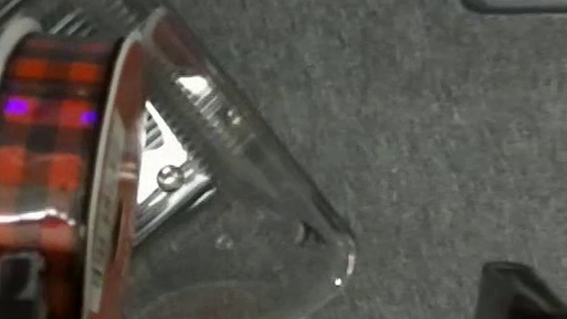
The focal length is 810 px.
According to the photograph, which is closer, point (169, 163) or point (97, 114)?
point (97, 114)

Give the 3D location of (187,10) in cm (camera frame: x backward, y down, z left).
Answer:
(-24.8, -4.5, 2.9)

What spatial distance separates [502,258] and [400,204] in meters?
0.044

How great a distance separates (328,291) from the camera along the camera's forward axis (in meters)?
0.279

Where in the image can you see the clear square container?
(228, 254)

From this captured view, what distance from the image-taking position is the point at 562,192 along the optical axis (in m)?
0.300

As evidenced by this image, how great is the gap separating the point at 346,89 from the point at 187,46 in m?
0.054

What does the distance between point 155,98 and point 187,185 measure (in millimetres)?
30

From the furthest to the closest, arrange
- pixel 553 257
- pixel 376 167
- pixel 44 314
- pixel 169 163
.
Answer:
1. pixel 553 257
2. pixel 376 167
3. pixel 169 163
4. pixel 44 314

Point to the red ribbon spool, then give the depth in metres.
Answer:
[45,177], 0.148 metres

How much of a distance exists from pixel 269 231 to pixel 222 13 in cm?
7.3

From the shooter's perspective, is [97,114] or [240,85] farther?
[240,85]

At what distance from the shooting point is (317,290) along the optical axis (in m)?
0.279

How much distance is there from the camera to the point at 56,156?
15.0cm

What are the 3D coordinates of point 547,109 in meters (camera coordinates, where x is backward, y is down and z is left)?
(-0.292, -0.016, -0.085)

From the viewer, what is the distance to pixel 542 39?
284 millimetres

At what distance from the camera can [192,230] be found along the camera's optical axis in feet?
0.865

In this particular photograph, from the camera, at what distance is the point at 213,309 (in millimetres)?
269

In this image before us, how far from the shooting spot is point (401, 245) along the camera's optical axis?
11.35 inches
